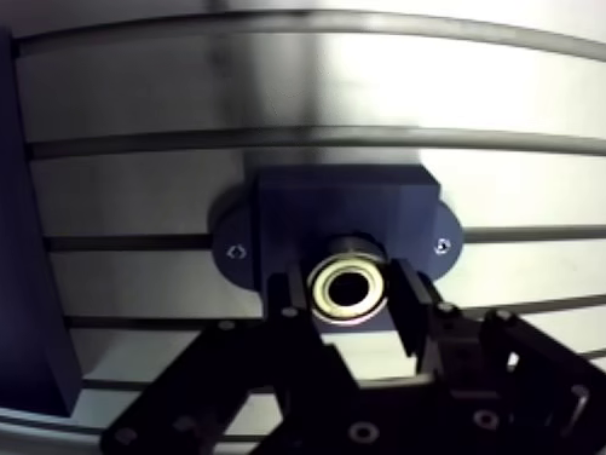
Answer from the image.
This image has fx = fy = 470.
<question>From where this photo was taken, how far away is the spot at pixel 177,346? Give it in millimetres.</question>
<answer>246 millimetres</answer>
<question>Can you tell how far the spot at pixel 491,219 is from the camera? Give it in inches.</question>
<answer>8.7 inches</answer>
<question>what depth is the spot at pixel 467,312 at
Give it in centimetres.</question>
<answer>25.1 centimetres</answer>
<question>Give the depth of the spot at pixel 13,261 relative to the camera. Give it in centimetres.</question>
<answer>20.7 centimetres</answer>
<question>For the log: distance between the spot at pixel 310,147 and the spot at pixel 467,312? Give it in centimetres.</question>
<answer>13.4 centimetres</answer>
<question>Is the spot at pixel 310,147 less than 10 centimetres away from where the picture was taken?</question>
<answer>No</answer>
